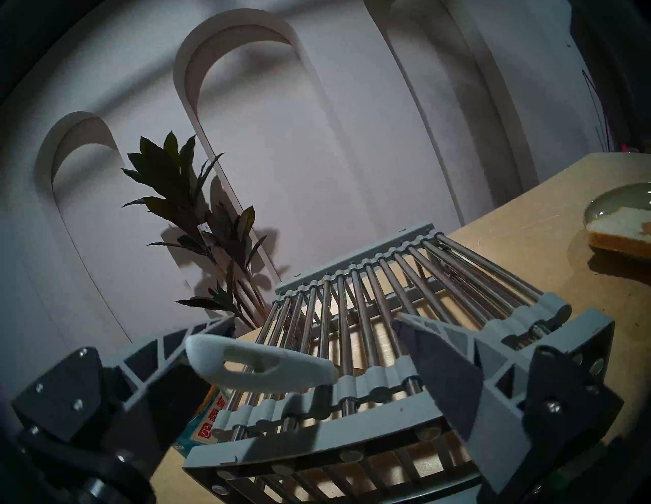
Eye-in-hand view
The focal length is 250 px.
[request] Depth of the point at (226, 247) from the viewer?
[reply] 139.0 centimeters.
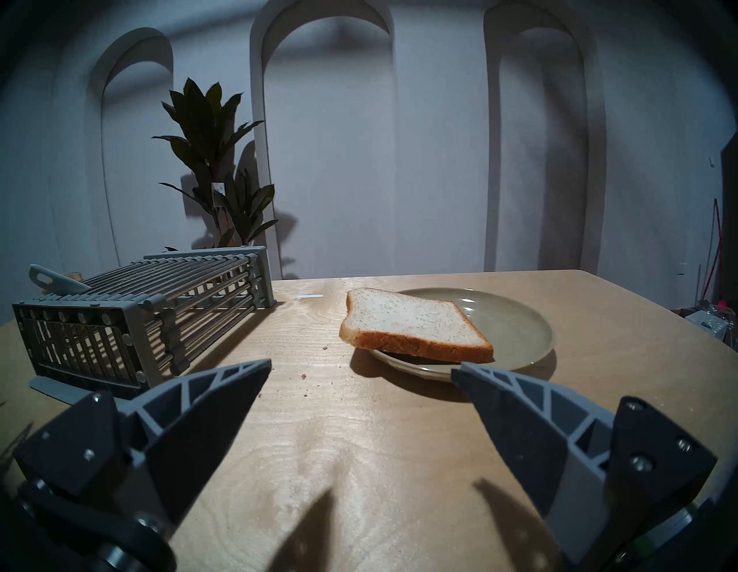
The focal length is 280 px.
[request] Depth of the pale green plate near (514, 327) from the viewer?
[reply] 28.7 centimeters.
